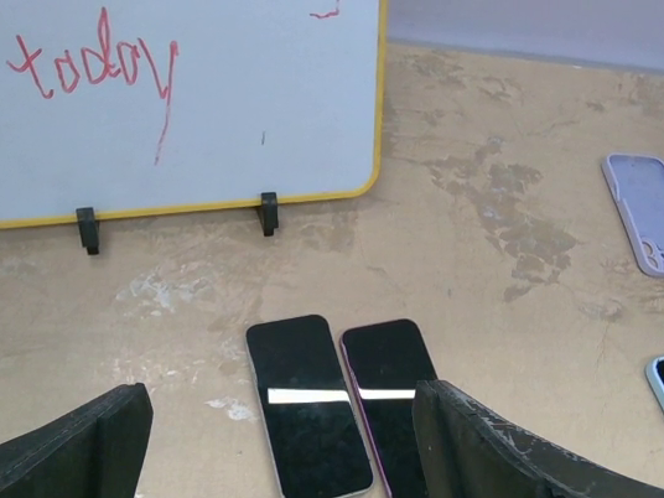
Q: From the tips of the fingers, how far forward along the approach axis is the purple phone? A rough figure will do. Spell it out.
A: One hundred eighty-seven millimetres.
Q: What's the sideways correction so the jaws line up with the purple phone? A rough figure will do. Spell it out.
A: Right sixty-six millimetres.
